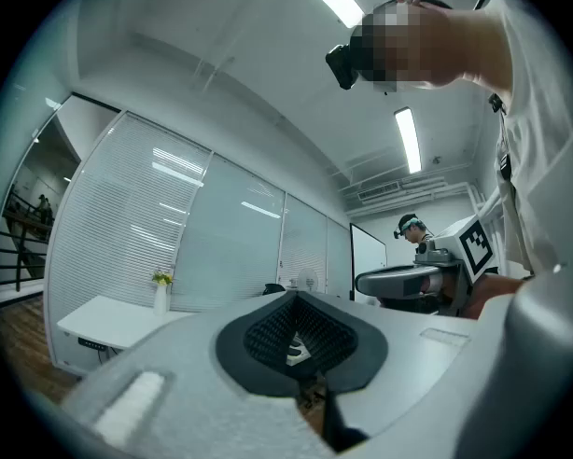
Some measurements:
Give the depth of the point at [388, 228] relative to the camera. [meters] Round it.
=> 2.73m.
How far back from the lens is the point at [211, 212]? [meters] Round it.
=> 1.30m.
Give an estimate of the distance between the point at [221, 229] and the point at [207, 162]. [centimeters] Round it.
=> 75cm.
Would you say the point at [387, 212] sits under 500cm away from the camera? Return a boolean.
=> True
